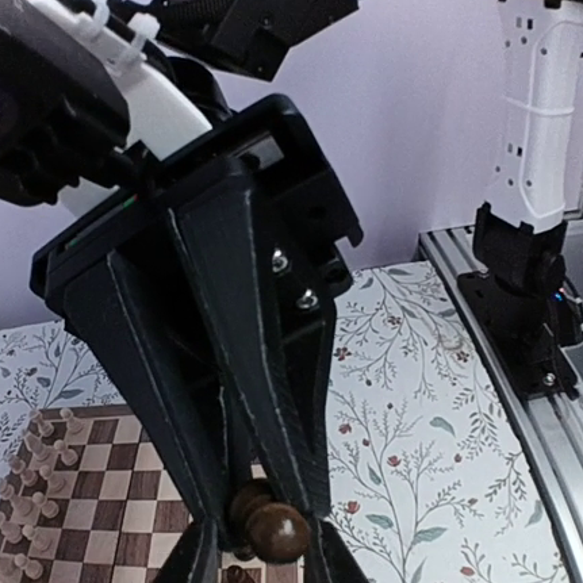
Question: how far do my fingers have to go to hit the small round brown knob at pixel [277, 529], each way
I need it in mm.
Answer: right: 3 millimetres, then up: 11 millimetres, then back: 6 millimetres

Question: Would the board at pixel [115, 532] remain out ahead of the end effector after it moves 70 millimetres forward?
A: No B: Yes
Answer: B: Yes

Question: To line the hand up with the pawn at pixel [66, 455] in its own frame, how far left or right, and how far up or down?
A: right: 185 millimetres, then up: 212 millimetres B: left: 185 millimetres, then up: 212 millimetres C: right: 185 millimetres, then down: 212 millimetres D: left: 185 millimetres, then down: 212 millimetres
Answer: D: left: 185 millimetres, then down: 212 millimetres

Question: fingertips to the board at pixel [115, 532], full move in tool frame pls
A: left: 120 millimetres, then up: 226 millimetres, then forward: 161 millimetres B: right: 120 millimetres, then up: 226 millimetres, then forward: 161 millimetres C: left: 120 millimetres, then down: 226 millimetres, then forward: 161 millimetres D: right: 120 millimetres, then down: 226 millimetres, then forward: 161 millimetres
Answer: C: left: 120 millimetres, then down: 226 millimetres, then forward: 161 millimetres

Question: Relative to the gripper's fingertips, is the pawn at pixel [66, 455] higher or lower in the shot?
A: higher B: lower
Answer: A: higher

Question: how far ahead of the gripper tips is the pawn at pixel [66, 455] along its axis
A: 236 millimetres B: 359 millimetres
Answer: A: 236 millimetres

